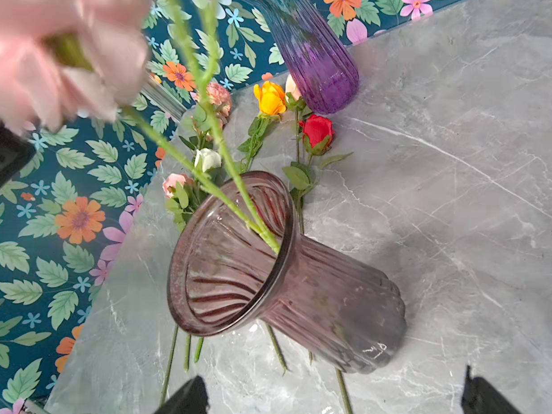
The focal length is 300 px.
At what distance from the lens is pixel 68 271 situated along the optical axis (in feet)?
2.602

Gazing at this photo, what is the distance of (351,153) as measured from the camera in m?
0.459

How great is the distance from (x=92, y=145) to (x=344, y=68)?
0.675 m

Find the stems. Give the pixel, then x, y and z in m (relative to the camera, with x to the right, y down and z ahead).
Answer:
(237, 203), at (-0.023, -0.002, 0.213)

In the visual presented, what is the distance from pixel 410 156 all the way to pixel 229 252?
28.7cm

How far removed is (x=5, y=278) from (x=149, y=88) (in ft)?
1.762

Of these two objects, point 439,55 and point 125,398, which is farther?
point 125,398

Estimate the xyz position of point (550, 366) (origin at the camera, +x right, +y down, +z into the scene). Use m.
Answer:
(0.225, 0.124, 0.206)

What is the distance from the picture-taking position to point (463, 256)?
0.288 meters

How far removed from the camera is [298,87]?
0.526m

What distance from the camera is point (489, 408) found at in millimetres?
64

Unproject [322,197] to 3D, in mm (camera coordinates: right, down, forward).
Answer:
(75, -14, 457)

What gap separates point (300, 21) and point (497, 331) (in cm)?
43.3

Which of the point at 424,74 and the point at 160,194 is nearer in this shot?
the point at 424,74

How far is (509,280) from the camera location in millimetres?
251

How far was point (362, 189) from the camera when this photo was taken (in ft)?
1.359

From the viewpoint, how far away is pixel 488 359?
236mm

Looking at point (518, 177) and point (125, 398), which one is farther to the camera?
point (125, 398)
